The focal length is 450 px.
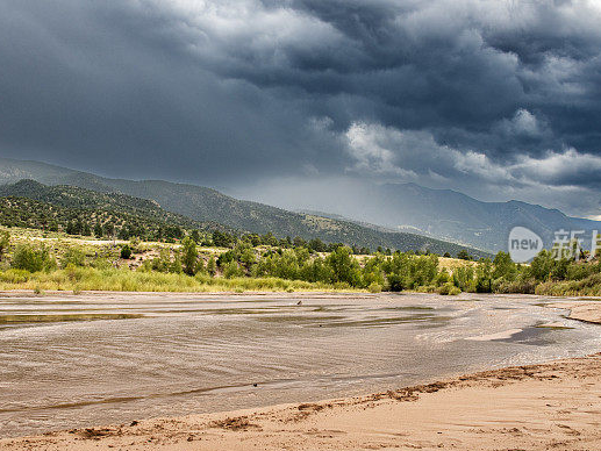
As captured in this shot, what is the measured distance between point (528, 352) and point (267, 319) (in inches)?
486

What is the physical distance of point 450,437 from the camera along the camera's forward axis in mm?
5114

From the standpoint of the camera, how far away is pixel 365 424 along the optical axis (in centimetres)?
570

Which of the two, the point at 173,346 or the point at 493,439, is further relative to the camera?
the point at 173,346

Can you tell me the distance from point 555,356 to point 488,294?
65448 millimetres

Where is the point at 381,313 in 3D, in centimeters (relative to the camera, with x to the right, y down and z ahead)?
(519, 568, 2817)

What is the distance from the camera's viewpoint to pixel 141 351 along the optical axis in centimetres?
1189

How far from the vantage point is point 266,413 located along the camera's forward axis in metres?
6.44

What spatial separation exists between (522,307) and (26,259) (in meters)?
56.0

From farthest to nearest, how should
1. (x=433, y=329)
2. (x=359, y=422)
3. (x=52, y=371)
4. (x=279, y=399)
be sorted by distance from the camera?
(x=433, y=329) > (x=52, y=371) > (x=279, y=399) > (x=359, y=422)

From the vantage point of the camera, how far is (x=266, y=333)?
16566 millimetres

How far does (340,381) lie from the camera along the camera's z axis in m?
8.95

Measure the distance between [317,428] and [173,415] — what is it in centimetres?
221

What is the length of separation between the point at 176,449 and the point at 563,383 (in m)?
7.39

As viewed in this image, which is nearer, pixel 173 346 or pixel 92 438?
pixel 92 438

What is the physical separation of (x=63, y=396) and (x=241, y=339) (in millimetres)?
7685

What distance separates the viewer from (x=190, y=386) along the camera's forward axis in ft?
27.2

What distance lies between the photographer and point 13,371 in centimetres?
894

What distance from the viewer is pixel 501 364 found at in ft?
36.6

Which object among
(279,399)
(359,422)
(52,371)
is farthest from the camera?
(52,371)

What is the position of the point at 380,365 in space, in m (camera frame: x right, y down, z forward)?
(1.98, 3.48, 10.82)

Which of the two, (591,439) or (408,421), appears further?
(408,421)

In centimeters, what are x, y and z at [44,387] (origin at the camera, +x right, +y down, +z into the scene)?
(-457, 292, 784)
